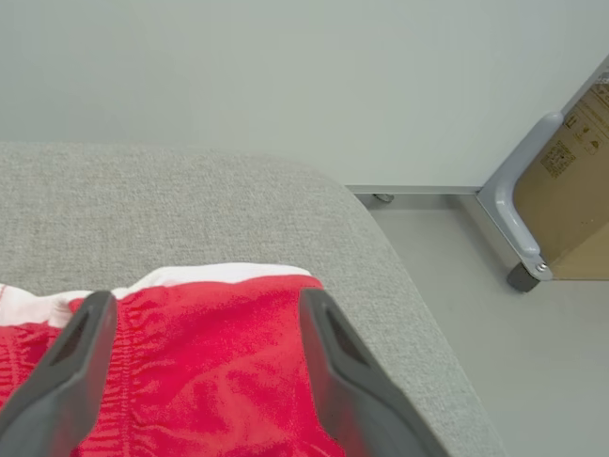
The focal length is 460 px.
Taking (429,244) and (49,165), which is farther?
(429,244)

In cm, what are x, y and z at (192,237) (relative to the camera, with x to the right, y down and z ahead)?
(-5.9, 0.4, 24.1)

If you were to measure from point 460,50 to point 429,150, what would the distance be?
0.170 m

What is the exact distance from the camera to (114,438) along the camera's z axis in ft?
0.430

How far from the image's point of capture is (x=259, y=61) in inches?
21.88

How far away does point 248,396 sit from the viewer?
0.154 m

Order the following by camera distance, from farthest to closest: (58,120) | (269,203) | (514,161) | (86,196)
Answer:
(514,161) > (58,120) > (269,203) > (86,196)

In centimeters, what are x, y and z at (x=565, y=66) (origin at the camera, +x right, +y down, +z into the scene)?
(35.0, -22.1, 74.8)

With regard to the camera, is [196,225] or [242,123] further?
[242,123]

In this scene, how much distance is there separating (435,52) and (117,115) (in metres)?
0.402

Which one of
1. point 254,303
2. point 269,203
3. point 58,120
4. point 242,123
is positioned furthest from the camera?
point 242,123

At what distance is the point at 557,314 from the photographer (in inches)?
35.18

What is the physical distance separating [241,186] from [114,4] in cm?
28.1

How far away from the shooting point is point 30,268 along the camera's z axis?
7.46 inches

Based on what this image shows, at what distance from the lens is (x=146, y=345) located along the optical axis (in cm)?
15.3

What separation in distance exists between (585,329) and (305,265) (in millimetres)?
790

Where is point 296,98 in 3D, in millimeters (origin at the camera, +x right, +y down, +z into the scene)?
(-12, -165, 618)

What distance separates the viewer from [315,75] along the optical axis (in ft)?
1.975

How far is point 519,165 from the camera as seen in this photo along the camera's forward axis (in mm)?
900

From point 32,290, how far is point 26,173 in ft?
0.269

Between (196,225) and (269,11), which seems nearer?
(196,225)

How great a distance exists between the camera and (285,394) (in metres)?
0.160

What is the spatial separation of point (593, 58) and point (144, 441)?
0.817m
